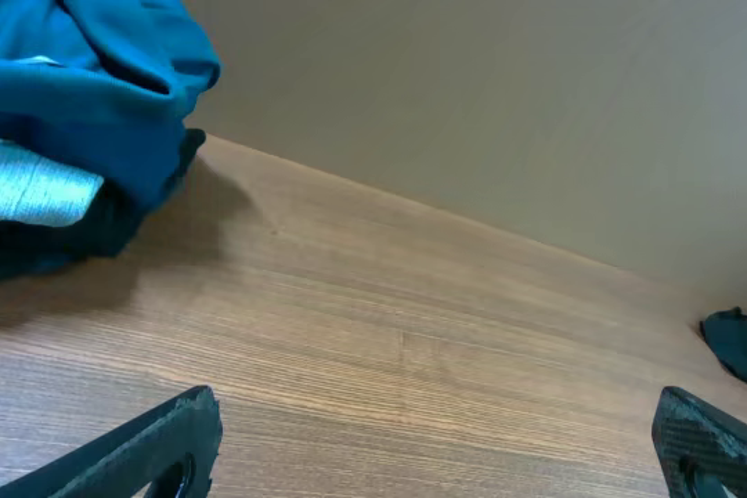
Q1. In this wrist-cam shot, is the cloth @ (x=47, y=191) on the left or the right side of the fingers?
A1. Left

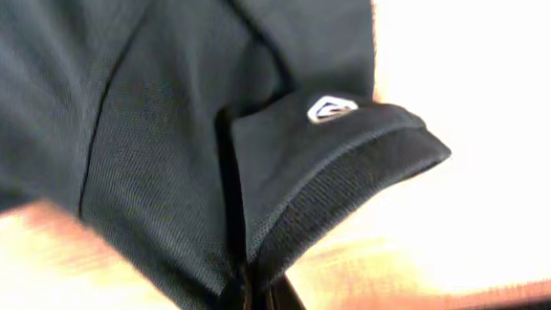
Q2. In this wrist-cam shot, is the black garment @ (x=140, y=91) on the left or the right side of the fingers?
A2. Left

